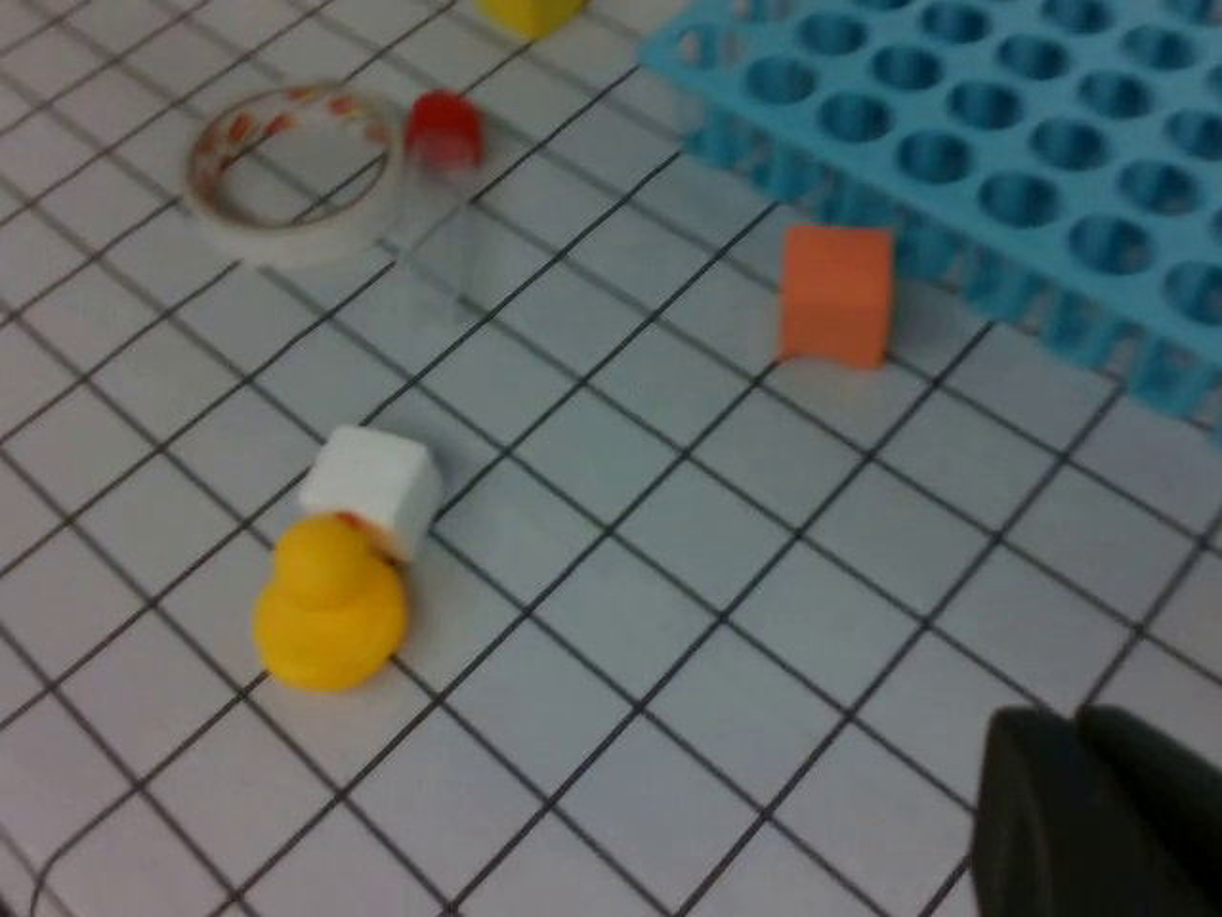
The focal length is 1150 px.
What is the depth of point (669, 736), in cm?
34.9
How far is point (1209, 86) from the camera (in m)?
0.43
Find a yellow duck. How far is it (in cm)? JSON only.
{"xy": [333, 608], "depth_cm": 35.6}
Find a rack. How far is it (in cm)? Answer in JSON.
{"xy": [965, 117], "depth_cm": 44.7}
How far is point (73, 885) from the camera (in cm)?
34.2
